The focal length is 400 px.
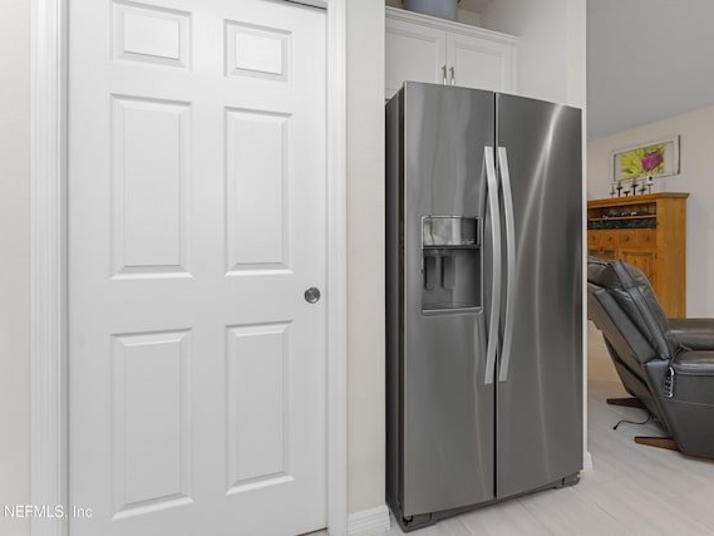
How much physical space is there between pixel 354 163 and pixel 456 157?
417mm

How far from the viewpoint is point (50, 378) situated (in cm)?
124

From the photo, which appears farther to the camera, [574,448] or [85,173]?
[574,448]

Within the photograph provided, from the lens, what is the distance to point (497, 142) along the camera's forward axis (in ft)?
5.56

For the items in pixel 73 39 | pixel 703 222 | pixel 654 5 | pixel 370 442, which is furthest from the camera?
pixel 703 222

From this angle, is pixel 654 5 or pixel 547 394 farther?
pixel 654 5

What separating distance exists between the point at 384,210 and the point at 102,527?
1539mm

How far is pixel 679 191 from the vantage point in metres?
4.85

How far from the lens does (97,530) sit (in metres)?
1.36

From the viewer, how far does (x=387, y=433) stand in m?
1.77

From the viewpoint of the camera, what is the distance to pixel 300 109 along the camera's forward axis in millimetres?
1586

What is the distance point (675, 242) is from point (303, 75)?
199 inches

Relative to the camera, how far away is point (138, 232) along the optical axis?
1.39 metres

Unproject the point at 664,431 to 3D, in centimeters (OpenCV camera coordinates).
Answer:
(192, 102, 252)

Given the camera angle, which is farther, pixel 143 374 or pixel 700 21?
pixel 700 21

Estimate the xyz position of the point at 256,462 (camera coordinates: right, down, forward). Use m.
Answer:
(-0.39, 0.75, 1.55)

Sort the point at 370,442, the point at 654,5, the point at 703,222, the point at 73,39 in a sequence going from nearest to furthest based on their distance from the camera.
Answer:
the point at 73,39 → the point at 370,442 → the point at 654,5 → the point at 703,222

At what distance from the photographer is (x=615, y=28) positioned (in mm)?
2774

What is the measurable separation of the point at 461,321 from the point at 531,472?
2.60 ft

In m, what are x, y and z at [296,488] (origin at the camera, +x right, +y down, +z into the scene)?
(-0.24, 0.89, 1.61)

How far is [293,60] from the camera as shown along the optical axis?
61.7 inches

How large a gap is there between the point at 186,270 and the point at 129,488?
781mm

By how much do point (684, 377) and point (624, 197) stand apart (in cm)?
362
